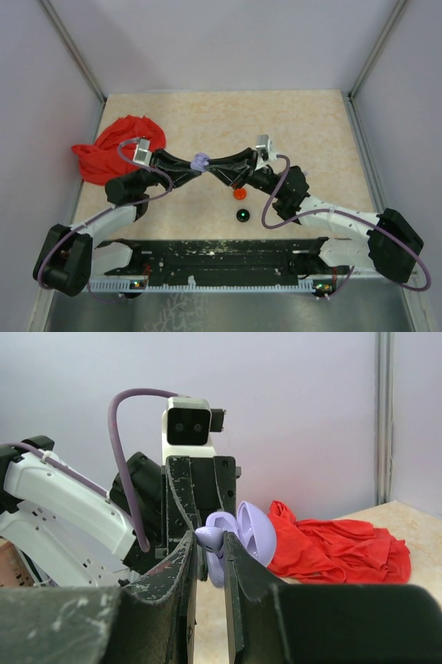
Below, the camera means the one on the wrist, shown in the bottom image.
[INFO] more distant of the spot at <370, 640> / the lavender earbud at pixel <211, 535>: The lavender earbud at pixel <211, 535>.
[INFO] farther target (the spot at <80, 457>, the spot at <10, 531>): The spot at <80, 457>.
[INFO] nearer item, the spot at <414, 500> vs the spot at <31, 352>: The spot at <31, 352>.
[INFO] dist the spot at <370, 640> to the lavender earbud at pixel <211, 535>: 11.1 cm.
